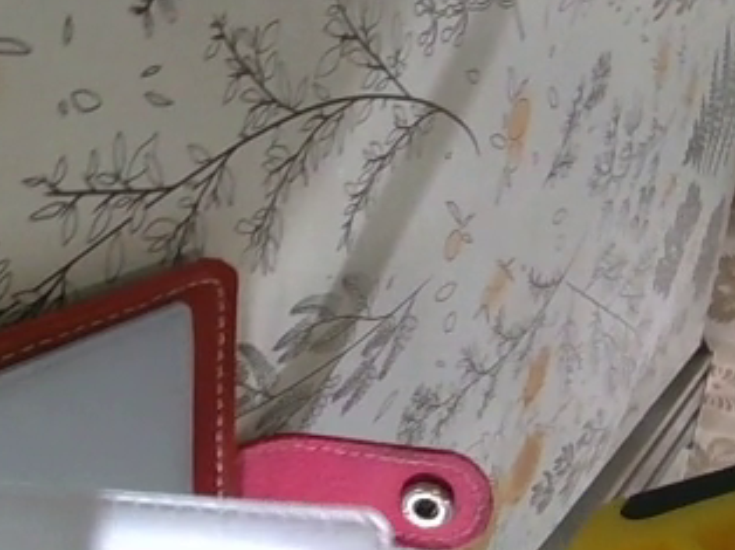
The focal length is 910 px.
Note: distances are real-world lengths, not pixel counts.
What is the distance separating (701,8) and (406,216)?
0.243 metres

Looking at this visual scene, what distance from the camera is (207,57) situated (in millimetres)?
137

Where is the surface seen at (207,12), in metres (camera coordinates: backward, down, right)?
(-0.135, -0.039, -0.024)

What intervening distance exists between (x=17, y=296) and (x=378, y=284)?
102 mm

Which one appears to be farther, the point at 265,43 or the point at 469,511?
the point at 469,511

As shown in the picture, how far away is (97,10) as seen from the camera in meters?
0.116

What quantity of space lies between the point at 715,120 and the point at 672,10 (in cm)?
12.9

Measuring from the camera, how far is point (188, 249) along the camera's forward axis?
5.68 inches

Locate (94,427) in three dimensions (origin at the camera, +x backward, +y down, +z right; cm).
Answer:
(-12.9, 2.2, -4.0)

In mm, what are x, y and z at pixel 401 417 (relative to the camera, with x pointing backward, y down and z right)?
(-235, 36, 8)

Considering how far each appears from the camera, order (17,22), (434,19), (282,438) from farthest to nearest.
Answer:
(434,19), (282,438), (17,22)

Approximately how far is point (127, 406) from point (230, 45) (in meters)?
0.058

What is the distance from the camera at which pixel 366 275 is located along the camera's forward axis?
0.199 metres

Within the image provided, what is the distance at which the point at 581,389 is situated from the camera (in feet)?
1.270

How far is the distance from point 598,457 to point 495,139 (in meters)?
0.250

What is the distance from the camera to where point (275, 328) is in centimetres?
17.3

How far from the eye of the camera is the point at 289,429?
187 mm

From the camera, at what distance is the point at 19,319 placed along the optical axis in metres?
0.117

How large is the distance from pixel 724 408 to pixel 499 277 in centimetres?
46.7

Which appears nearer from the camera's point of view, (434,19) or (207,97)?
(207,97)

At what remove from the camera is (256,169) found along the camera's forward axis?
0.510ft

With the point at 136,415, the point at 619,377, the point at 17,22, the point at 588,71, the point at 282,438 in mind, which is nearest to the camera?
the point at 17,22

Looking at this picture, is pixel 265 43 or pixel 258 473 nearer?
pixel 265 43
